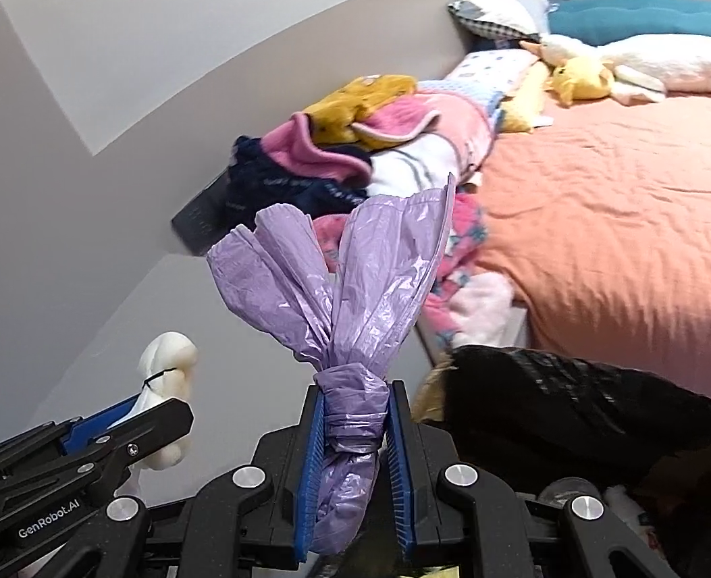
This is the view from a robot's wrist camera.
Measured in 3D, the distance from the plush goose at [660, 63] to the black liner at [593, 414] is 1207 millimetres.
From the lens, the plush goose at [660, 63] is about 867 millimetres away.
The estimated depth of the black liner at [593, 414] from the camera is 332 millimetres.
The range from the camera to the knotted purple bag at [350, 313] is 115 millimetres.
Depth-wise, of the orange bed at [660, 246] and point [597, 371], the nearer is point [597, 371].
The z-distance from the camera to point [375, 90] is 838 millimetres.
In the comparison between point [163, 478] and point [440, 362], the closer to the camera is point [163, 478].
